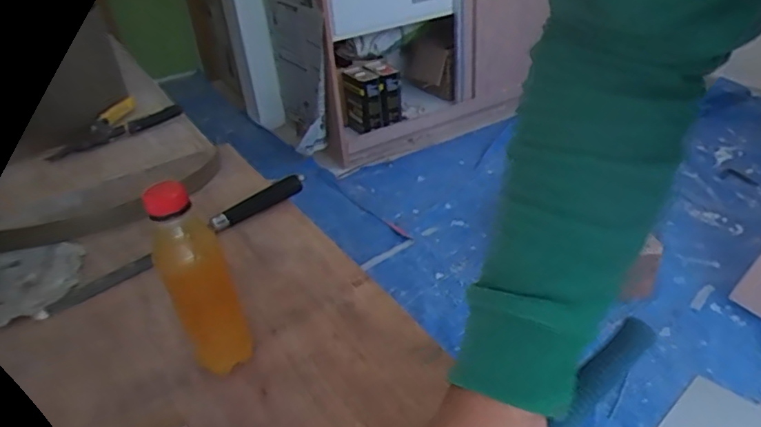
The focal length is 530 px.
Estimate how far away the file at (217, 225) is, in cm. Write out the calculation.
Endpoints: (45, 310), (303, 179)
True size ≈ 34.7 cm
Size in the image = √((303 − 45)² + (310 − 179)²) = 289 px
Depth = focal length × true size / size in the image = 530 × 34.7 / 289 = 63.6 cm
